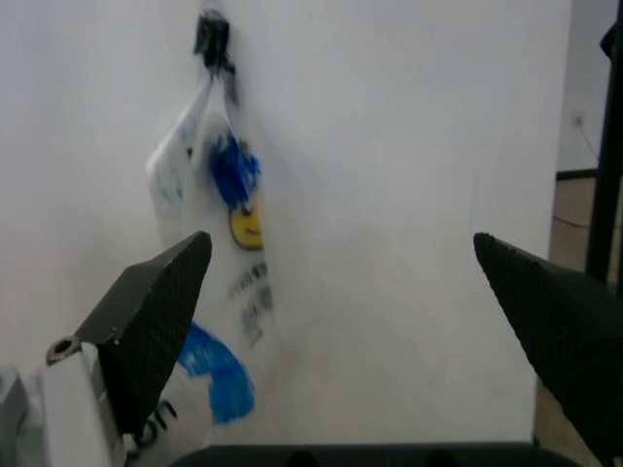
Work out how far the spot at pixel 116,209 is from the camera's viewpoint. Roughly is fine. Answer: 55 cm
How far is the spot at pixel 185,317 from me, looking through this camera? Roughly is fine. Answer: 10 cm
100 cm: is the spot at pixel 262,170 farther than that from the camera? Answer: no
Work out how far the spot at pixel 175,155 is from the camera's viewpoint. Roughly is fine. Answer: 51 cm
